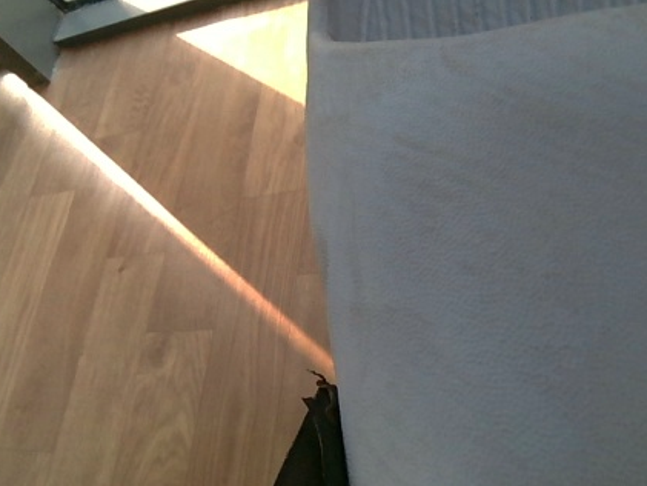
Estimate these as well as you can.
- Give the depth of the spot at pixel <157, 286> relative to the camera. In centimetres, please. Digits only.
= 81.8
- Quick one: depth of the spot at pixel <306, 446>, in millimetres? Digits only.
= 73
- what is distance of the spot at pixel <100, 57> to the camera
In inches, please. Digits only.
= 45.7
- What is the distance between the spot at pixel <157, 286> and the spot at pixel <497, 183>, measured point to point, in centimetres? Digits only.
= 78.7
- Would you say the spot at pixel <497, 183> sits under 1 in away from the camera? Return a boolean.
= False
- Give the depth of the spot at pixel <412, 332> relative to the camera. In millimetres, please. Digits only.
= 71
